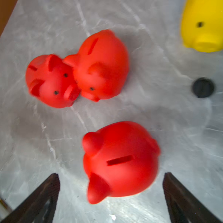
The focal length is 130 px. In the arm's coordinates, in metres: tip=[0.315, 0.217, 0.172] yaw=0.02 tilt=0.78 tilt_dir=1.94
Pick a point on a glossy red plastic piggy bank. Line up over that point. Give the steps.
Glossy red plastic piggy bank: at (119, 150)
Going straight down, the gripper lands at: (128, 167)
Gap right in the image ≈ -0.011 m
Gap up in the image ≈ 0.018 m
Image right, in the arm's axes = (cos(yaw), sin(yaw)) = (cos(0.02), sin(0.02)) = (1.000, 0.020)
Image up, in the arm's axes = (-sin(yaw), cos(yaw)) = (-0.020, 1.000)
Move = gap right × image right + gap up × image up = -0.011 × (1.000, 0.020) + 0.018 × (-0.020, 1.000) = (-0.011, 0.018) m
Goal = tip + move = (0.315, 0.217) + (-0.011, 0.018) = (0.304, 0.235) m
Distance to move = √((-0.011)² + 0.018²) = 0.021 m
Already lined up (within 0.02 m)? 0.021 ≥ 0.02, so no
